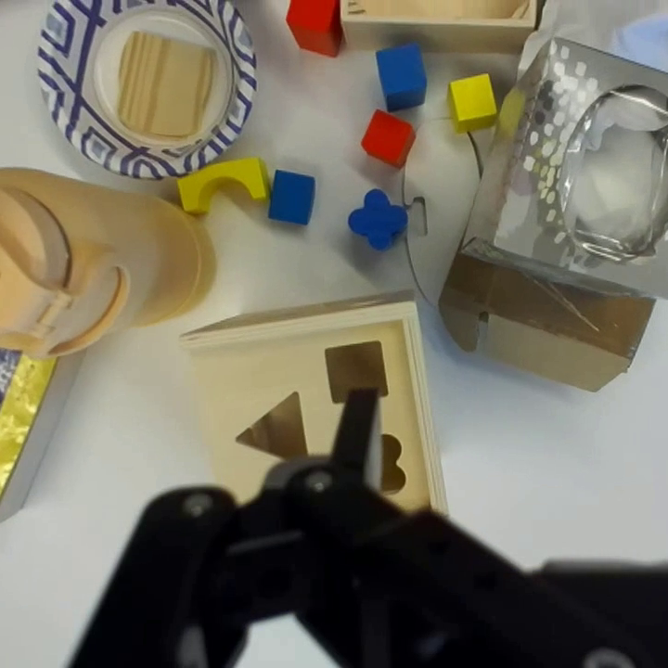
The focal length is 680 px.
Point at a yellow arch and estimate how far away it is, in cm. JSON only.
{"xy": [224, 180], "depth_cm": 50.2}
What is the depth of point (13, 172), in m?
0.33
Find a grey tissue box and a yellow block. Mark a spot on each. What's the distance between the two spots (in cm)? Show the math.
Grey tissue box: pixel (624, 176), depth ≈ 36.4 cm
Yellow block: pixel (472, 103), depth ≈ 49.7 cm
Offset across the image ≈ 11.2 cm
Depth offset = 49.7 − 36.4 = 13.3 cm
Total distance = √(offset across the image² + depth offset²) = √(11.2² + 13.3²) = 17.4 cm
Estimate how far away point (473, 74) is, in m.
0.52
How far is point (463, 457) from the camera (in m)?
0.55
